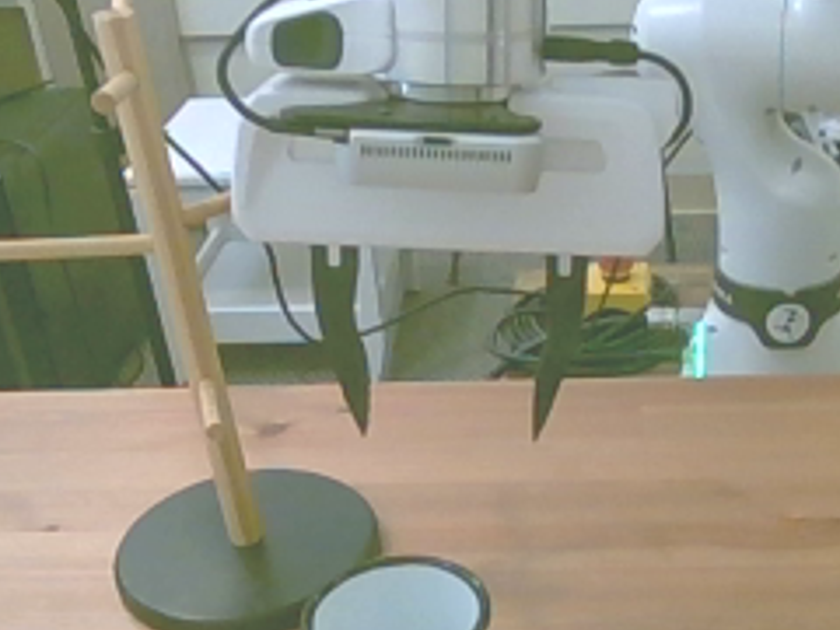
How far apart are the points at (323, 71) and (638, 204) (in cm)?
15.0
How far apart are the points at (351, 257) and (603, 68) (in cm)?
14.6
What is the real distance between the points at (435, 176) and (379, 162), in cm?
2.6
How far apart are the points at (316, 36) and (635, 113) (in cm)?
14.1
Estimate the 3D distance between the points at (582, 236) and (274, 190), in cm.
14.2
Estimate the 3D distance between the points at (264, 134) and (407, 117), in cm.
6.6
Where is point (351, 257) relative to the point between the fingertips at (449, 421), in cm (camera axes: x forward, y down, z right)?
-5.0, -7.5, -4.1
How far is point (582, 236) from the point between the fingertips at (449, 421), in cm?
12.4
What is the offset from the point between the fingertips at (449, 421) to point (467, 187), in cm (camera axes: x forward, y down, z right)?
-7.2, -10.3, 1.5
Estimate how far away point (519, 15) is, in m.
0.569
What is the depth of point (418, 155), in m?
0.610
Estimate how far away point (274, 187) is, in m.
0.614
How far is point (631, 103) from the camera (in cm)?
59.8
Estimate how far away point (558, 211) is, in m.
0.619
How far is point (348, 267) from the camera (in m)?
0.638
